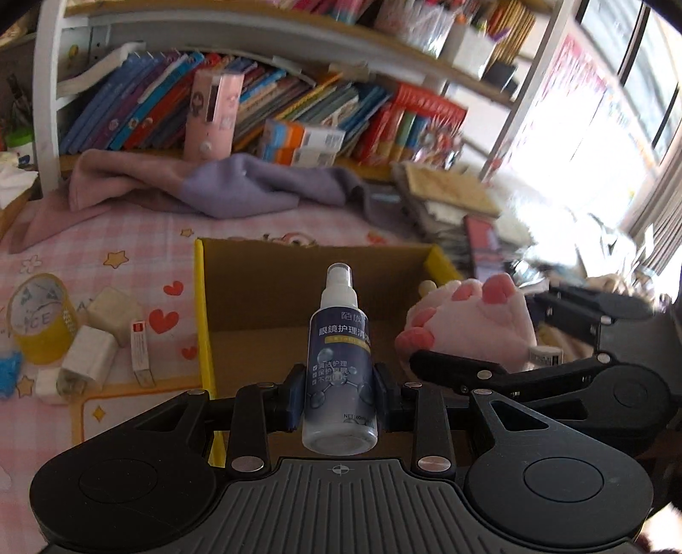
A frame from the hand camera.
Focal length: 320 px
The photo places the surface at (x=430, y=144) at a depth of 633 millimeters.
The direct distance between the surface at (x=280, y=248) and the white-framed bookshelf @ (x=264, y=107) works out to 421 millimeters.
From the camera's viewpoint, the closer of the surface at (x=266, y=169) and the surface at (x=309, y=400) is the surface at (x=309, y=400).
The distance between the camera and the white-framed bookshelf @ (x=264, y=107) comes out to 515 millimeters.
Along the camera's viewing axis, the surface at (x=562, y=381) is 110 millimeters out.
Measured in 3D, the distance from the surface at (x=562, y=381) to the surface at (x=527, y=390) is 17 millimeters.
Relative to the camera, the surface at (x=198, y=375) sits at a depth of 271 millimeters.
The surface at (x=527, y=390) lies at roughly 115 millimeters from the camera.
